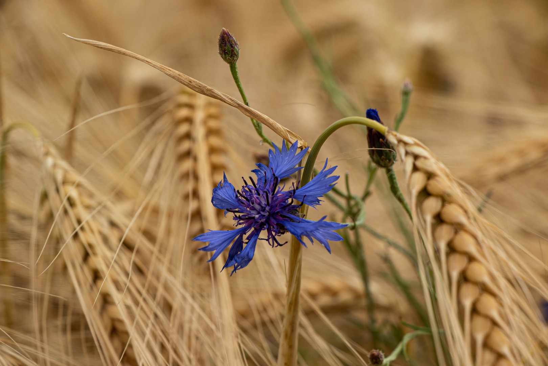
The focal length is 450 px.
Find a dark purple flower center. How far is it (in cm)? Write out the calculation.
Position in the image: (265, 207)
Opposite edges: (235, 190), (290, 220)
Size in pixels = sqrt((290 - 235)**2 + (220 - 190)**2) = 63 px
Physical size ~ 1.8 cm
Depth = focal length * physical size / size in pixels = 450 * 1.8 / 63 = 12.9 cm
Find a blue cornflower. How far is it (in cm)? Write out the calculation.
Position in the image: (270, 209)
Opposite edges: (200, 248), (336, 167)
Size in pixels = sqrt((336 - 200)**2 + (248 - 167)**2) = 158 px
Physical size ~ 4.4 cm
Depth = focal length * physical size / size in pixels = 450 * 4.4 / 158 = 12.5 cm
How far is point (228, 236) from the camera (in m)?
0.126
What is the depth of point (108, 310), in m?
0.178
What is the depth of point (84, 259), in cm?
18.8
